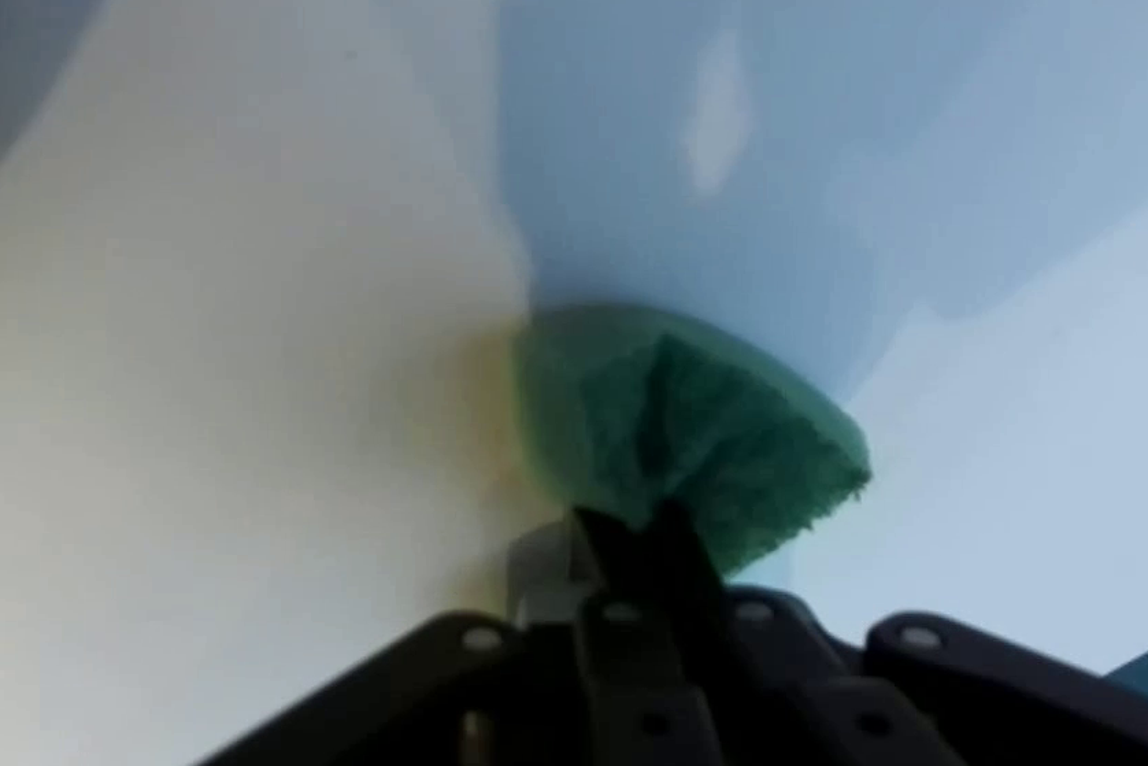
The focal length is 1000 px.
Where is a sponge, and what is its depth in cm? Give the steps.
Position in the image: (751, 443)
Endpoints: (514, 360), (840, 504)
Size in pixels = sqrt((840 - 514)**2 + (504 - 360)**2) = 356 px
Physical size ~ 5.8 cm
Distance = focal length * physical size / size in pixels = 1000 * 5.8 / 356 = 16.3 cm
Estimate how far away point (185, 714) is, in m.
0.186
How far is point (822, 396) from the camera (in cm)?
17.7
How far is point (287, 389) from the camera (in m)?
0.163
